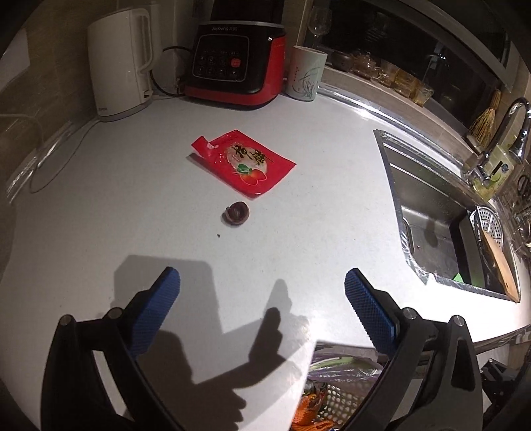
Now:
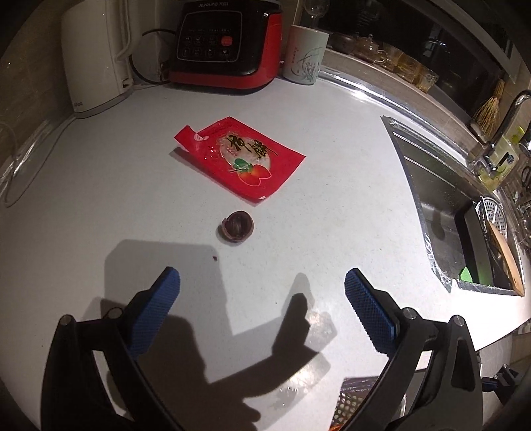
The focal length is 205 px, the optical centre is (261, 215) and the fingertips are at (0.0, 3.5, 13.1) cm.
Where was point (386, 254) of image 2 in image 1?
[360, 244]
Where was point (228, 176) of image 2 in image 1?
[232, 177]
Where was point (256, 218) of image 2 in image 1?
[251, 208]
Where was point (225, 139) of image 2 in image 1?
[232, 148]
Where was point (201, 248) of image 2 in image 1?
[206, 235]
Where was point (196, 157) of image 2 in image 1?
[208, 161]
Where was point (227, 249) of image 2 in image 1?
[228, 230]
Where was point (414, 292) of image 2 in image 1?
[385, 278]
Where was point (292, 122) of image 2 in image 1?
[290, 135]
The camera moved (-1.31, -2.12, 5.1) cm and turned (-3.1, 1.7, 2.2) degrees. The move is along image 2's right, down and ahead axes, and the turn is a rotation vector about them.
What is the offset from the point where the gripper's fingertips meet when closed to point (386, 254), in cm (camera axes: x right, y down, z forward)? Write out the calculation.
In image 1: (360, 244)
Lens distortion: too large to triangulate
Depth ≈ 17.2 cm
Right of the camera ≈ 12.3 cm
Down from the camera ≈ 3.8 cm
Offset = (right, down, depth) - fingertips = (12.3, 3.8, 17.2) - (0.0, 3.5, 13.1) = (12.3, 0.3, 4.1) cm
If I closed now, would that point be between the fingertips? no
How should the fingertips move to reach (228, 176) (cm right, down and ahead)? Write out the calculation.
In image 1: (232, 177)
Lens distortion: small
With the camera's turn undone = (232, 177) rotated by (3.1, -1.7, -2.2) degrees = (224, 166)
Parallax in y = 166 - 176 = -10 px
Pixels from centre = 166 - 215 = -49 px
Depth = (focal length × move down - pixels from centre × move ahead) / parallax = (205 × (-2.12) - (-49) × 5.1) / (-10) = (-434.6 - (-249.9)) / (-10) = -184.7 / (-10) = 18.5 cm
Right of the camera = (x - centre x) × depth / focal length = (228 - 261) × 18.5 / 205 = -3.0 cm
Down from the camera = (y - centre y) × depth / focal length = (176 - 215) × 18.5 / 205 = -3.5 cm
Offset = (right, down, depth) - fingertips = (-3.0, -3.5, 18.5) - (0.0, 3.5, 13.1) = (-3.0, -7.0, 5.4) cm
If I closed now, would that point be between the fingertips? no
